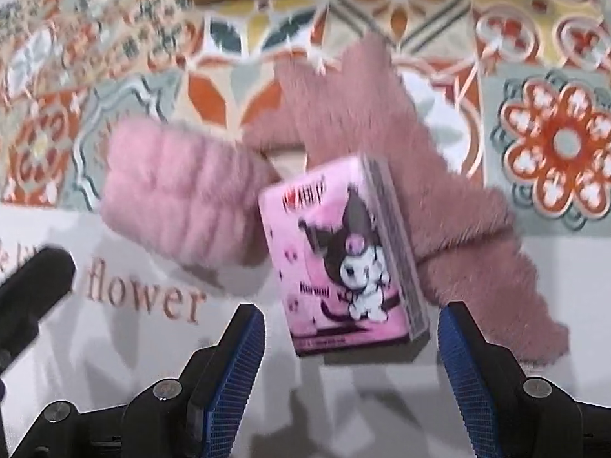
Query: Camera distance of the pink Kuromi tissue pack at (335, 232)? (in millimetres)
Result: 142 mm
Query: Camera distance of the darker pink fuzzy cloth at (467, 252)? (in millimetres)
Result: 162 mm
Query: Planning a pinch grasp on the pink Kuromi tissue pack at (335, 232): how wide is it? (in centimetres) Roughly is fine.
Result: 5 cm
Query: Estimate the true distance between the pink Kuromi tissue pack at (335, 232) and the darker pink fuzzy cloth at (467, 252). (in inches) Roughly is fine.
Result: 2 in
